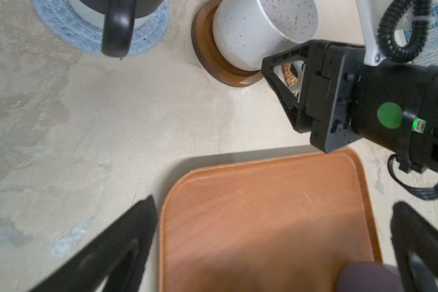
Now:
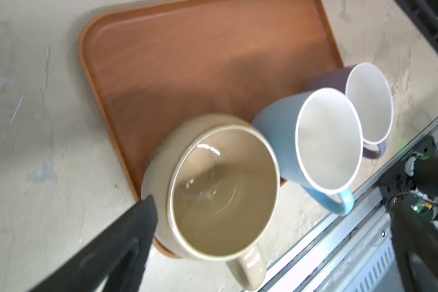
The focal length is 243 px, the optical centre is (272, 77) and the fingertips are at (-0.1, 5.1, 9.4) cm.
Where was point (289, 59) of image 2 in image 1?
[331, 231]
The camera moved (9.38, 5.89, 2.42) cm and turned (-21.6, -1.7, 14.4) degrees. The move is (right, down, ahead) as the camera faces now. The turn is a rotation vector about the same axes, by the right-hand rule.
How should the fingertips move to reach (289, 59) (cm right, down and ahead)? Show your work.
Same point in image 1: (331, 231)
Lens distortion: small
With the camera's turn undone = (331, 231) rotated by (21.6, 1.7, -14.4) degrees = (352, 108)
Shift in x = 352 − 289 = 63 px
Pixels from centre = 352 − 272 = 80 px
Depth = (focal length × move right − pixels from centre × move ahead) ÷ shift = (243 × 9.38 − 80 × 2.42) ÷ 63 = (2279.34 − 193.6) ÷ 63 = 2085.74 ÷ 63 = 33.1 cm
Right of the camera ≈ 2.3 cm
Down from the camera ≈ -2.2 cm
Offset = (right, down, depth) − fingertips = (2.3, -2.2, 33.1) − (-0.1, 5.1, 9.4) = (2.4, -7.3, 23.7) cm
Between the fingers? no
